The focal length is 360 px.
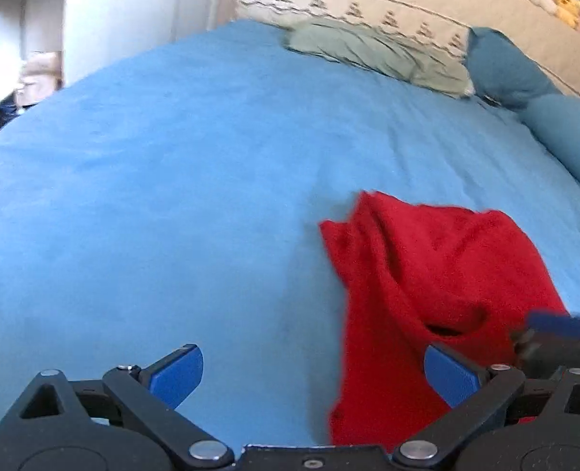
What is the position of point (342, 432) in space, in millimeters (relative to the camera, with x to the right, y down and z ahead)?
(27, 106, 169)

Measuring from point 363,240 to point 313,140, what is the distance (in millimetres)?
222

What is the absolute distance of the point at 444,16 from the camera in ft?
3.905

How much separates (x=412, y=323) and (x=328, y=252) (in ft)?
0.309

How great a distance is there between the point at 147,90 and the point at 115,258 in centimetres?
37.4

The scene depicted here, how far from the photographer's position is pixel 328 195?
36.4cm

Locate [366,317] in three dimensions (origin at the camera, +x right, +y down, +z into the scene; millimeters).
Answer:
(52, 56, 234)

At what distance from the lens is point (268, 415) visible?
0.174 metres

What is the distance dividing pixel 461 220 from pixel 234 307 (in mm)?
268

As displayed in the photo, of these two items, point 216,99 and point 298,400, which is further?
point 216,99

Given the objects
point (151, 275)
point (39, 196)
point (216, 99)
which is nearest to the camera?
point (151, 275)

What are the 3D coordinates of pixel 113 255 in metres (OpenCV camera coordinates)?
(-0.131, 0.012, 0.240)

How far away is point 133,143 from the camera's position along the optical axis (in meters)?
0.369

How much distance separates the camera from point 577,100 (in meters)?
0.810

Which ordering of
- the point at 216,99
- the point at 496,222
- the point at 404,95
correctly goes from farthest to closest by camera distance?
1. the point at 404,95
2. the point at 216,99
3. the point at 496,222

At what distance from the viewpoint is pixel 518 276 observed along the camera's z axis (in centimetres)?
30.8

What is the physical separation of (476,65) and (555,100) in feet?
1.367

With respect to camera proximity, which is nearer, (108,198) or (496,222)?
(108,198)

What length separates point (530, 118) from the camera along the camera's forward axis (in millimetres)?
975

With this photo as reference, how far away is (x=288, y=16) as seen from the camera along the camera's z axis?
130.4 centimetres

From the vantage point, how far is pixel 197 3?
1.249 m

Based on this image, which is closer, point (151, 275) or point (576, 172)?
point (151, 275)

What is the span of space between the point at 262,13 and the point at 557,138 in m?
1.227
